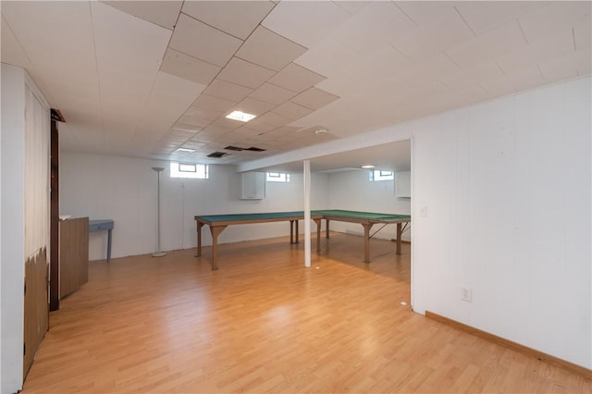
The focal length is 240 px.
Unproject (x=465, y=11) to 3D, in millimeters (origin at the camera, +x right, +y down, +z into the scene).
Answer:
(812, -887, 1158)

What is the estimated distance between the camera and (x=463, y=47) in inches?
56.9

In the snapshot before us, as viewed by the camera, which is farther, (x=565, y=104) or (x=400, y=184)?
(x=400, y=184)

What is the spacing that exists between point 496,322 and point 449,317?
40 cm

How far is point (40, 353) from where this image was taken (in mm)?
2035

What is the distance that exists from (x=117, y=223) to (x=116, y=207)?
356 mm

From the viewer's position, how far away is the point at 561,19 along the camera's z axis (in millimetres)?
1212

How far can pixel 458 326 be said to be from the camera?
8.00 ft

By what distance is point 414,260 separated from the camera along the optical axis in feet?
9.32

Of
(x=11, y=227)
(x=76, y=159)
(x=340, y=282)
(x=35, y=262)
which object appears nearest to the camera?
(x=11, y=227)

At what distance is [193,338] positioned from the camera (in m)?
2.28

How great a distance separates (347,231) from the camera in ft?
27.9

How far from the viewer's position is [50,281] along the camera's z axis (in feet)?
8.97

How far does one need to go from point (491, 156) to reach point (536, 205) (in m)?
0.53

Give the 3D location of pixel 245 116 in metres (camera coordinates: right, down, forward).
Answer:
(-0.58, -0.92, 2.77)

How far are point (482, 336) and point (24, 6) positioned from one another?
3915mm

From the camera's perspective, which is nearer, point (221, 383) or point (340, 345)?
point (221, 383)

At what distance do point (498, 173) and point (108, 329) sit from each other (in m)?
4.04

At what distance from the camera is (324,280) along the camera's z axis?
12.6ft

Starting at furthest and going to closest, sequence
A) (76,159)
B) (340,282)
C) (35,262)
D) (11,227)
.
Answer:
(76,159) → (340,282) → (35,262) → (11,227)

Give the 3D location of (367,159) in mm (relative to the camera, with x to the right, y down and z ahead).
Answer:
(1365, -713, 4609)

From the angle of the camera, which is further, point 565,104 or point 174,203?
point 174,203

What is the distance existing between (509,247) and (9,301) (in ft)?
12.7
